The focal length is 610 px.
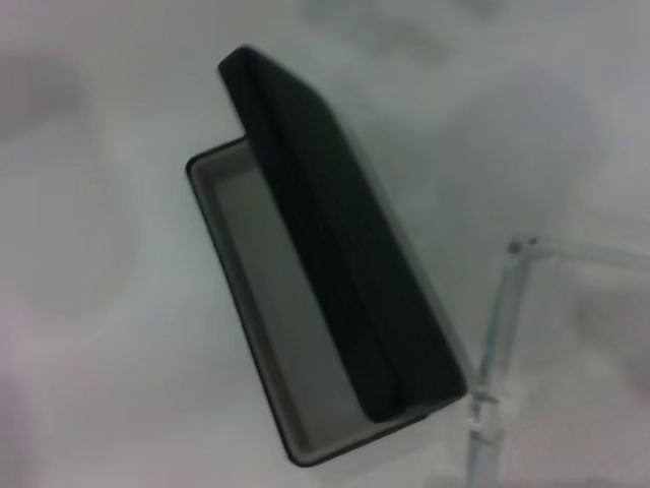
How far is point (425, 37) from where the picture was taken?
0.326 m

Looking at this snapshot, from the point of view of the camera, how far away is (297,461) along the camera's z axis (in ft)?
0.879

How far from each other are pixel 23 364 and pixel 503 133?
0.260 m

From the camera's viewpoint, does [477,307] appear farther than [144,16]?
No

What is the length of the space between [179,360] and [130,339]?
0.028m

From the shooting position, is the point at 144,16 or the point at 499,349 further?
the point at 144,16

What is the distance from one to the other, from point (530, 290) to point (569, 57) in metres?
0.122

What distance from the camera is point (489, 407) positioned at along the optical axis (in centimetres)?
25.8

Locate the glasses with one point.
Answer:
[498, 325]

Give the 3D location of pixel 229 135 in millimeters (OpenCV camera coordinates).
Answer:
(-55, -59, 330)

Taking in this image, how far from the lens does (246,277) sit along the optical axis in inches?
11.86

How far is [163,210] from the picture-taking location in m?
0.322

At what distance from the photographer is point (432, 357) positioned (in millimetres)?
238

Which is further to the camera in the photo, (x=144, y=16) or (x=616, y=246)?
(x=144, y=16)

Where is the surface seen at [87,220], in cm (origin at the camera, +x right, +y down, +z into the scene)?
(-12.9, -1.4, 32.7)

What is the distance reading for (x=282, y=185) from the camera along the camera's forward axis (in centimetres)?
22.9

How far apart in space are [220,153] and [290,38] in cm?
8.5

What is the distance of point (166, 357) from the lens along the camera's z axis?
295 mm
